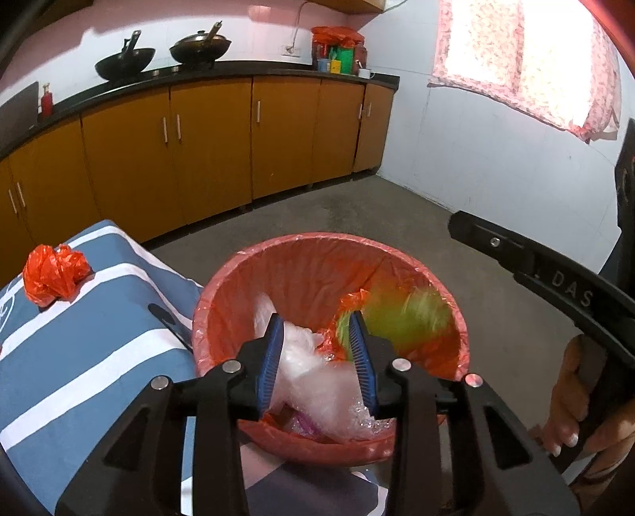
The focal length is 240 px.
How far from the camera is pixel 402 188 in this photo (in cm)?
176.3

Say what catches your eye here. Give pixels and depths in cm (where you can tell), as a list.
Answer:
- clear plastic bag [306, 365]
- red liner [318, 238]: 32.3 cm
- green bag [401, 318]
- blue striped cloth [79, 357]

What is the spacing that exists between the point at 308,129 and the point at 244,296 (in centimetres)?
119.4

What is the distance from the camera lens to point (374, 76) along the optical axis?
145.5 cm

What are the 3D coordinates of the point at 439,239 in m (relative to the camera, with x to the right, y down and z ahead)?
(0.689, -0.101, 1.253)

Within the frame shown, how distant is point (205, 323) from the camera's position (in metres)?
0.20

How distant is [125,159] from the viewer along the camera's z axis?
67.3 centimetres

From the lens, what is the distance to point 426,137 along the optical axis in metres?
1.46

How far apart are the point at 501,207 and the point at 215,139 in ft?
5.57

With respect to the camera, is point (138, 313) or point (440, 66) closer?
point (138, 313)

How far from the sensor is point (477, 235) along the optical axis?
0.12 metres

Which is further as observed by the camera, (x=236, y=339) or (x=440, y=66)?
(x=440, y=66)

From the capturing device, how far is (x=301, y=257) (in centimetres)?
33.0

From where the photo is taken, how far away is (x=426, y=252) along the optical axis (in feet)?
3.78

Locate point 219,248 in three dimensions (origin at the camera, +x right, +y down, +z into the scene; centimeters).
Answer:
(-43.9, -4.1, 104.0)

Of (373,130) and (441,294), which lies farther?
(373,130)

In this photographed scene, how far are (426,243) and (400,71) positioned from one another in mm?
1295

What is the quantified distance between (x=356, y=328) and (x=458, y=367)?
0.499 ft
